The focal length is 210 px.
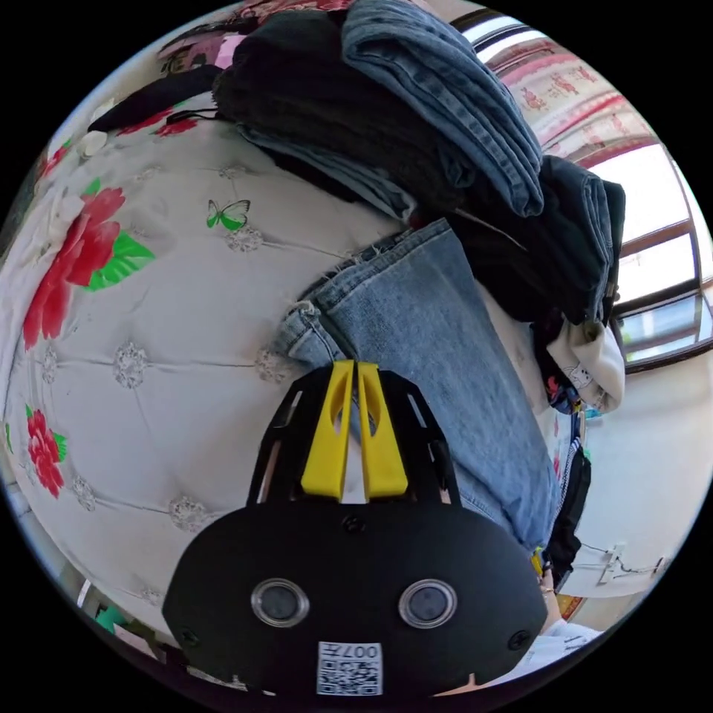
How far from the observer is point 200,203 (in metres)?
0.139

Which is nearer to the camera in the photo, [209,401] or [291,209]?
[209,401]

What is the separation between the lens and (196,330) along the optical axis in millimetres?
133

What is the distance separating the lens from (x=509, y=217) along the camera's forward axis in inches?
8.66

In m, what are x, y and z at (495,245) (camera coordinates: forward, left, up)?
(0.265, -0.220, 0.189)

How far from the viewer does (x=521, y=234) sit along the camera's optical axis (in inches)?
9.50

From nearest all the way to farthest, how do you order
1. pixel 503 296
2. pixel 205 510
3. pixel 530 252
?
pixel 205 510
pixel 530 252
pixel 503 296

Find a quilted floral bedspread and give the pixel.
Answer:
[148, 334]

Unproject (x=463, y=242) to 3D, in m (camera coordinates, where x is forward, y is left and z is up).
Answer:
(0.269, -0.161, 0.184)

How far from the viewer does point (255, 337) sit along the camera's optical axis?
0.155 meters

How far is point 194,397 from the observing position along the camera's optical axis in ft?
0.413

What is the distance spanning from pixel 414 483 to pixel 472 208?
0.381 m

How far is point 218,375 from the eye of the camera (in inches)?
5.41

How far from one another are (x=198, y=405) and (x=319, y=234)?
200 millimetres

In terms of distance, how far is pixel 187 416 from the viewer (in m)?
0.121

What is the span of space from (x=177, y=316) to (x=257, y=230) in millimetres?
110

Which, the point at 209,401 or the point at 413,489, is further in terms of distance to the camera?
the point at 209,401

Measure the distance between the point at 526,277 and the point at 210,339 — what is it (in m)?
0.459
